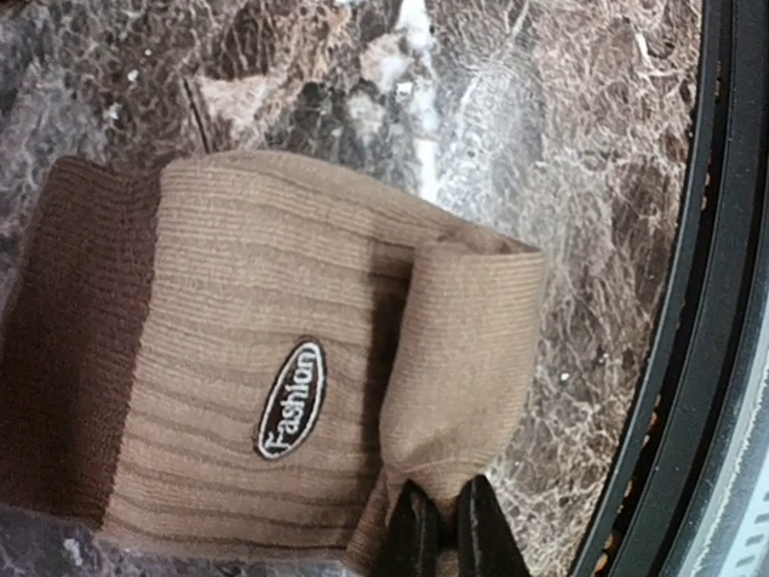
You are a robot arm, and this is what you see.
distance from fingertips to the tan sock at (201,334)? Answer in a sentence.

The gap from the gripper tips to the tan sock at (201,334) is around 0.059 m.

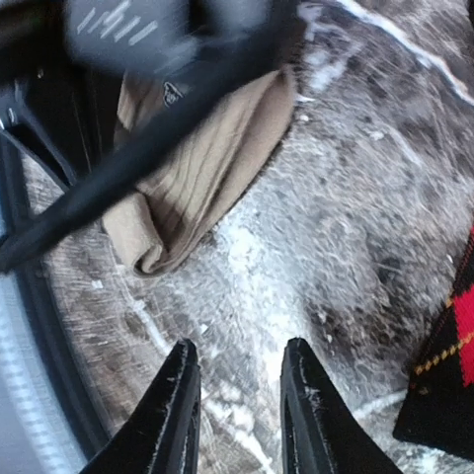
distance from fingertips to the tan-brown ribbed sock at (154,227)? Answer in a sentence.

The gap from the gripper tips to the tan-brown ribbed sock at (154,227) is around 0.107 m.

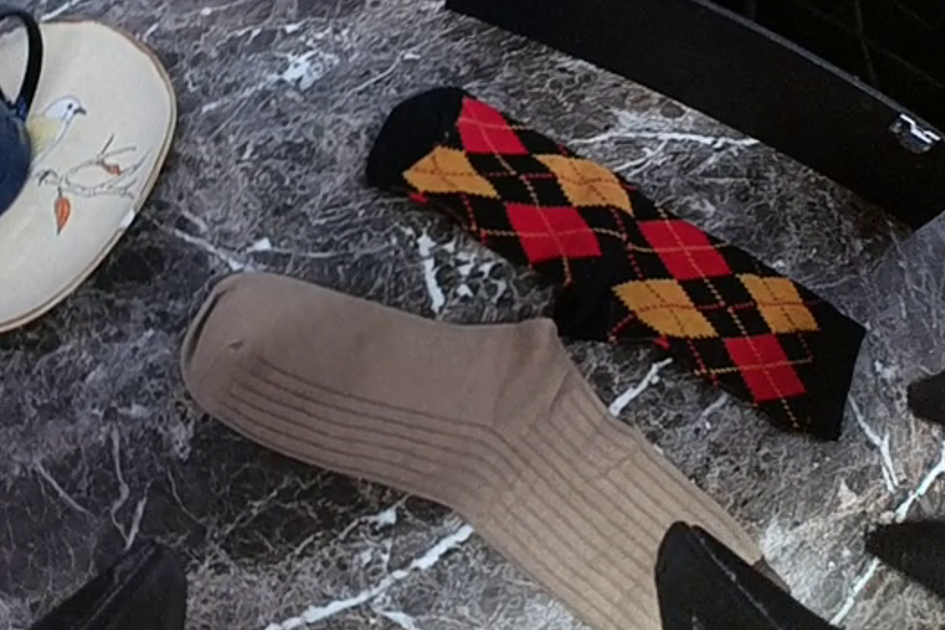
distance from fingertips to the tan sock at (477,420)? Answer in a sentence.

The gap from the gripper tips to the tan sock at (477,420) is around 0.172 m.

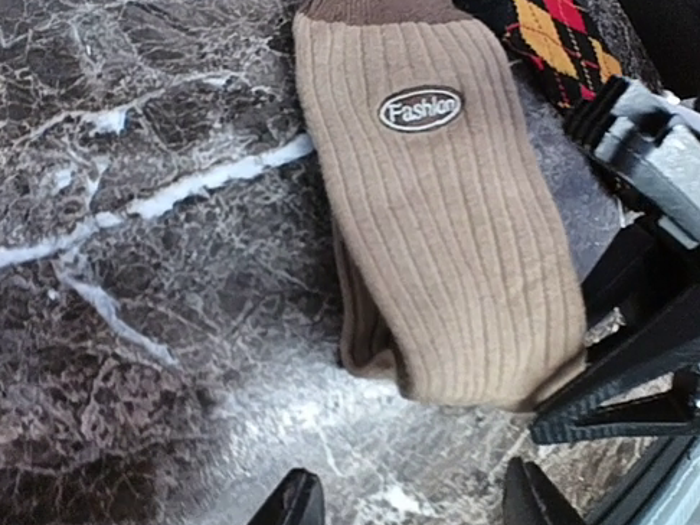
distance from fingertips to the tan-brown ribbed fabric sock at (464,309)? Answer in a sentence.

The gap from the gripper tips to the tan-brown ribbed fabric sock at (464,309) is around 0.059 m.

